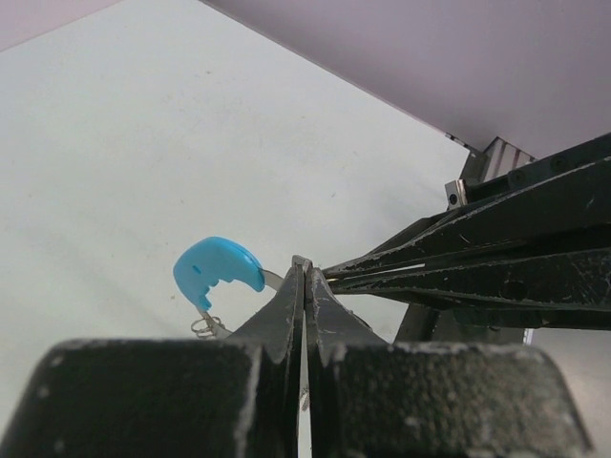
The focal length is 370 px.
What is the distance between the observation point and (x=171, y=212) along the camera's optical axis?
481mm

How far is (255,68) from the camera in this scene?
2.250ft

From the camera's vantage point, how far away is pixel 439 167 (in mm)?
658

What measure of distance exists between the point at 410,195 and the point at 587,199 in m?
0.490

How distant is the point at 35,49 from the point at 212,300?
0.503 m

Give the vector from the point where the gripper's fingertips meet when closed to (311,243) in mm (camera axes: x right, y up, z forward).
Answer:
(6, 2, 357)

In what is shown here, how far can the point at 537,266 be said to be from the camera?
0.134 metres

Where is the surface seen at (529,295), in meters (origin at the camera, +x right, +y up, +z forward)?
(0.081, -0.023, 0.135)

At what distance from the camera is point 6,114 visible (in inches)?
19.69

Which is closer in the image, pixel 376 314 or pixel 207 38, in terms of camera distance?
pixel 376 314

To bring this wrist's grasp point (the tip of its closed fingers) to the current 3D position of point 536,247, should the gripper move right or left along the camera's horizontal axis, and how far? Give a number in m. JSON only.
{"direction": "right", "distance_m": 0.088}

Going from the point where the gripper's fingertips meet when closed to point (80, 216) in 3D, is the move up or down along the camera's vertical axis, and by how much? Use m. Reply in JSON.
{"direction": "up", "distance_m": 0.037}

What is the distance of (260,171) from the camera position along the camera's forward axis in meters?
0.554

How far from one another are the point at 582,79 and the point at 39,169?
2.713ft

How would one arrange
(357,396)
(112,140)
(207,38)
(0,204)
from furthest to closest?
(207,38) → (112,140) → (0,204) → (357,396)

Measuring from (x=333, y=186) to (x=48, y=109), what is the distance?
423mm

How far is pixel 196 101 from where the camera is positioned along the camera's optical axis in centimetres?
60.2

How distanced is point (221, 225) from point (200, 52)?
0.379 m

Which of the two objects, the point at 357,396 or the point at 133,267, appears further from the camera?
the point at 133,267

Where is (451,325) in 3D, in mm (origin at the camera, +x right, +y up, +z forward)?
(185, -122, 483)

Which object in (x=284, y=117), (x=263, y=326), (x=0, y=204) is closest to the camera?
(x=263, y=326)

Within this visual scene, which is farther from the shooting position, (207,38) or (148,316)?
(207,38)

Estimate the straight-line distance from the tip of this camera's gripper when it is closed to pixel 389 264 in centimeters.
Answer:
4.3

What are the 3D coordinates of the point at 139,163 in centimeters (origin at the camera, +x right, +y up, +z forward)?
(-23.2, 9.4, 51.0)

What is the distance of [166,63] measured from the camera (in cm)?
63.5

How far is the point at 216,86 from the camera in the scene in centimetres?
63.4
